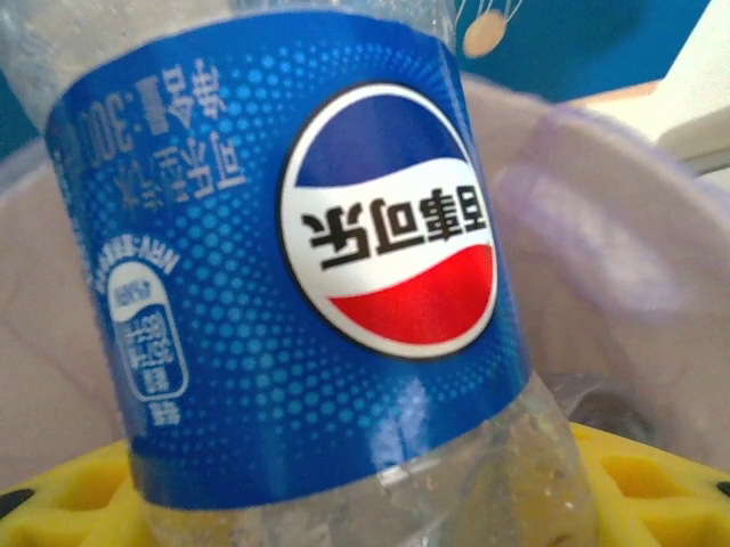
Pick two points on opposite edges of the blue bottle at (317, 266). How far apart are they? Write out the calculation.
Actual size ≈ 5.5 cm
Edges: (99, 328), (490, 218)
Size in the image = √((490 − 99)² + (328 − 218)²) = 406 px
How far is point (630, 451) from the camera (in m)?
0.072
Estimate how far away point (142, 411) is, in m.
0.056
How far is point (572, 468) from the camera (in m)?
0.061
